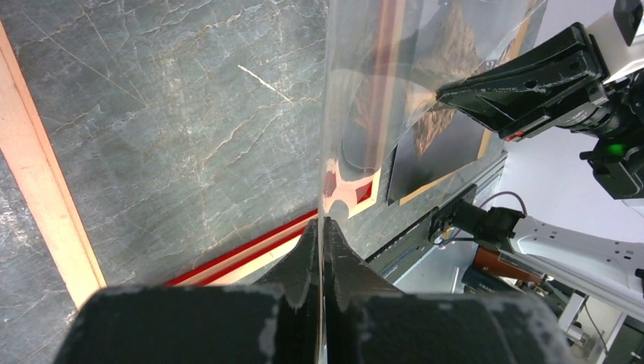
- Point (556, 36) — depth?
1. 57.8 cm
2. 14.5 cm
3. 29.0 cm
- 3
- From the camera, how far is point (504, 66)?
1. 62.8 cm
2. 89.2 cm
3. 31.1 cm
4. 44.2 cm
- 3
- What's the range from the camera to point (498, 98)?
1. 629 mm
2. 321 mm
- 2
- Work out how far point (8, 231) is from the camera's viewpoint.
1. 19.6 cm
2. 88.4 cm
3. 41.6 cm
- 1
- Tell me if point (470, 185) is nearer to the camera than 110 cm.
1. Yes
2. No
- 1
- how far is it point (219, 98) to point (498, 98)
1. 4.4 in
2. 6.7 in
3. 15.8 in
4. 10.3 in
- 4
